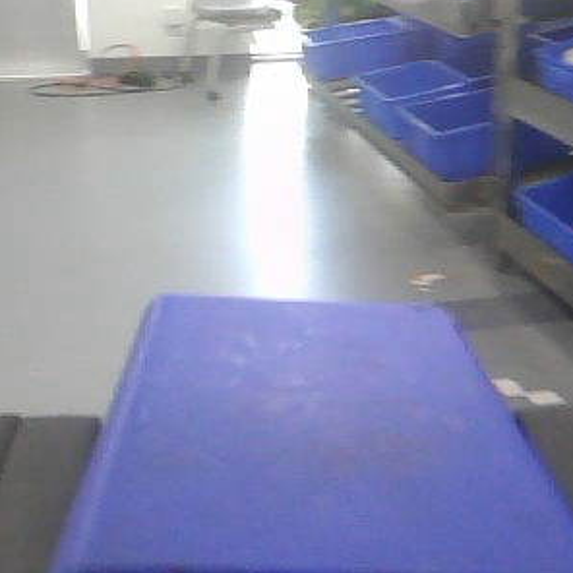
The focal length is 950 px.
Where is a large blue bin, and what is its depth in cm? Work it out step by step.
Position in the image: (318, 519)
Edges: (74, 504), (566, 504)
Size in pixels = 566 - 74 = 492 px
Real size ≈ 4.0 cm
Distance from the camera = focal length × real size / size in pixels = 950 × 4.0 / 492 = 7.7 cm
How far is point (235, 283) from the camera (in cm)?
259.0
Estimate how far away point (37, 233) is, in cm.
294.3
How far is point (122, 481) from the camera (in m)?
0.079
